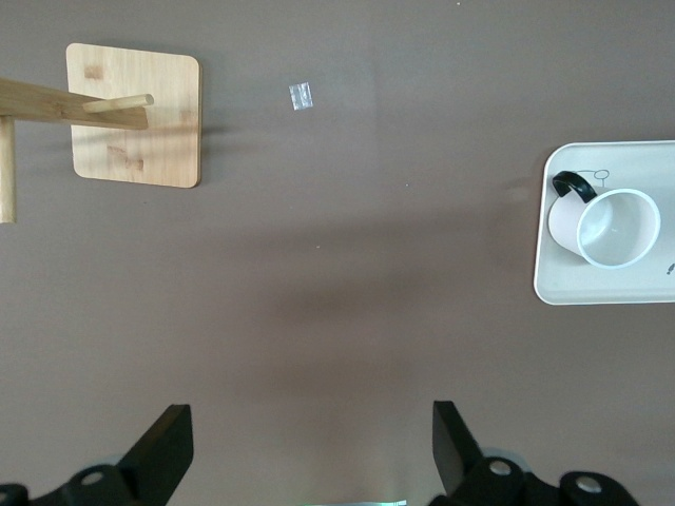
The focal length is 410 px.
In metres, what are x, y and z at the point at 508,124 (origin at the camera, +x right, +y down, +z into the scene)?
(0.214, -0.169, 0.517)

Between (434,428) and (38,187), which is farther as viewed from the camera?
(38,187)

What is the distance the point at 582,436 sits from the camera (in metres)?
0.63

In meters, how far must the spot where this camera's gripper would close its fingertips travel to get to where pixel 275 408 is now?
0.50

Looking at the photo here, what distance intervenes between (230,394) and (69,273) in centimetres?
28.8

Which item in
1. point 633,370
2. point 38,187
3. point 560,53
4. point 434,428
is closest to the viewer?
point 434,428

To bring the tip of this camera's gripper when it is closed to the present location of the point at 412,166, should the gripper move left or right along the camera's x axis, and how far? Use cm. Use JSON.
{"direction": "right", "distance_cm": 10.4}

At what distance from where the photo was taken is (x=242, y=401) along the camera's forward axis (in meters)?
0.62

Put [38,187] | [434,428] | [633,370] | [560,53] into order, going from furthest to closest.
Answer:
1. [633,370]
2. [38,187]
3. [560,53]
4. [434,428]

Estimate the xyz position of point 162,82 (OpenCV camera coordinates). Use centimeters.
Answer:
(-21.8, -21.4, 49.7)

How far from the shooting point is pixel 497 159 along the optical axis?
52.8cm

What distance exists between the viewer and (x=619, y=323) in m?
0.58

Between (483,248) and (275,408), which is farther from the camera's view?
(275,408)

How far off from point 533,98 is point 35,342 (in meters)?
0.77

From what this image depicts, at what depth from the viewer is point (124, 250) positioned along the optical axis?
1.842 feet

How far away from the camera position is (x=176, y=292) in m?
0.58

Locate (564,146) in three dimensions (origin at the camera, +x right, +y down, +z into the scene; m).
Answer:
(0.285, -0.143, 0.517)

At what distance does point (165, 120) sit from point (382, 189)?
0.29 meters

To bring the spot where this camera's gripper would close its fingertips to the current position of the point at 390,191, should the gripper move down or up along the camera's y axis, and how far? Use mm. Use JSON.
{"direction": "up", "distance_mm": 150}

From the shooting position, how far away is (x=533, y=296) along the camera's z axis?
575 mm

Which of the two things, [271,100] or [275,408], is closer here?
[271,100]

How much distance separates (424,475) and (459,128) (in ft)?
1.75

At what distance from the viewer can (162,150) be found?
51.8 centimetres

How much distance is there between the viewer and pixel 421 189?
1.767ft

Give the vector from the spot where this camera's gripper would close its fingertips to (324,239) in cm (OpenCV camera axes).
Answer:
(-1.2, -8.7, 39.2)

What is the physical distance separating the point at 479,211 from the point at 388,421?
13.47 inches

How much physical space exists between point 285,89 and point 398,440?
0.54m
